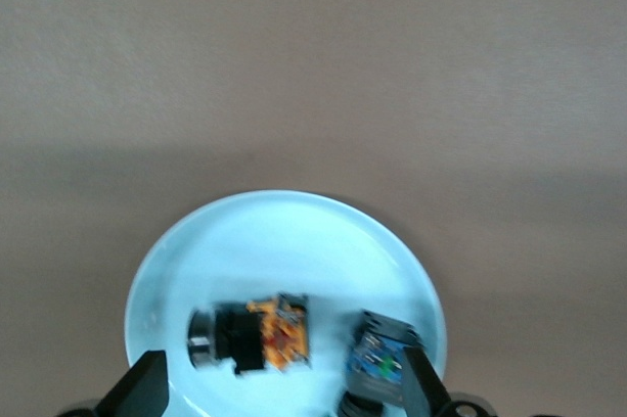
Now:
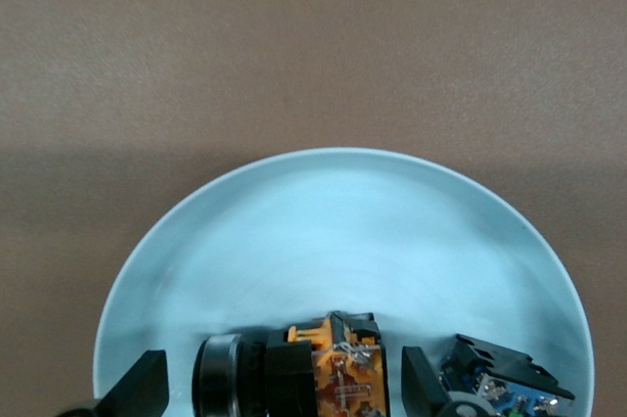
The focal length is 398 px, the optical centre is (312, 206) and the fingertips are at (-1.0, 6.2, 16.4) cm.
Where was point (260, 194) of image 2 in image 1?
[234, 215]
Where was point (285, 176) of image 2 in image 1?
[250, 205]
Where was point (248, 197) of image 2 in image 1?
[226, 217]
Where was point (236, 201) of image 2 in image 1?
[219, 219]
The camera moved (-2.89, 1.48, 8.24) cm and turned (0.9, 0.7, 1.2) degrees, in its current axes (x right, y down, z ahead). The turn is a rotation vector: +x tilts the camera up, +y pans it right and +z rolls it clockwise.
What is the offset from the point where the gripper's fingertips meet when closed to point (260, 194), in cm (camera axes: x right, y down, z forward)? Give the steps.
Match in image 1: (234, 215)
Lens distortion: small
Corrected for the turn = (234, 215) rotated by (-0.9, -0.7, -1.2) degrees = (229, 223)
Disparity in x = 229 - 260 = -31 px
Pixels from centre = 229 - 312 = -83 px
Depth = (focal length · move right - pixels from centre · move ahead) / disparity = (398 · (-2.89) - (-83) · 8.24) / (-31) = (-1150.22 - (-683.92)) / (-31) = -466.3 / (-31) = 15.0 cm
Right of the camera = (x - centre x) · depth / focal length = (260 - 312) · 15.0 / 398 = -2.0 cm
Down from the camera = (y - centre y) · depth / focal length = (194 - 206) · 15.0 / 398 = -0.5 cm
From the fingertips = (right, down, depth) - fingertips = (-2.0, -0.5, 15.0) - (-1.0, 6.2, 16.4) = (-1.0, -6.7, -1.4) cm
Would closing now pinch that exact spot? no
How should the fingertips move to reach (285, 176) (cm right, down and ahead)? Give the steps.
Match in image 1: (250, 205)
Lens distortion: small
Corrected for the turn = (250, 205) rotated by (-0.9, -0.7, -1.2) degrees = (245, 213)
Disparity in x = 245 - 285 = -40 px
Pixels from centre = 245 - 312 = -67 px
Depth = (focal length · move right - pixels from centre · move ahead) / disparity = (398 · (-2.89) - (-67) · 8.24) / (-40) = (-1150.22 - (-552.08)) / (-40) = -598.14 / (-40) = 15.0 cm
Right of the camera = (x - centre x) · depth / focal length = (285 - 312) · 15.0 / 398 = -1.0 cm
Down from the camera = (y - centre y) · depth / focal length = (176 - 206) · 15.0 / 398 = -1.1 cm
From the fingertips = (right, down, depth) - fingertips = (-1.0, -1.1, 15.0) - (-1.0, 6.2, 16.4) = (0.0, -7.3, -1.4) cm
Would closing now pinch that exact spot? no
